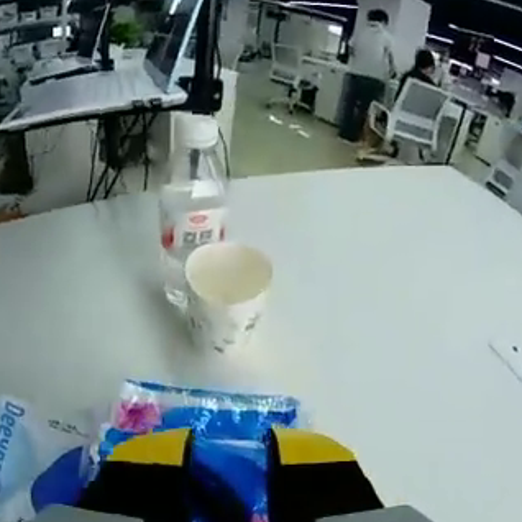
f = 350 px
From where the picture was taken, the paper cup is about 27.2 centimeters away.
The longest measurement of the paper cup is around 8.9 centimeters.
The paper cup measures 5.4 centimeters across.
